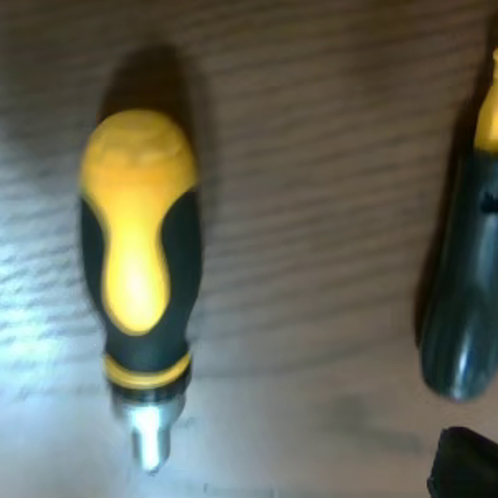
estimated width of the screwdriver seen at column 139, row 219 (cm): 2.6
the screwdriver seen at column 139, row 219 camera range (cm): 11.3
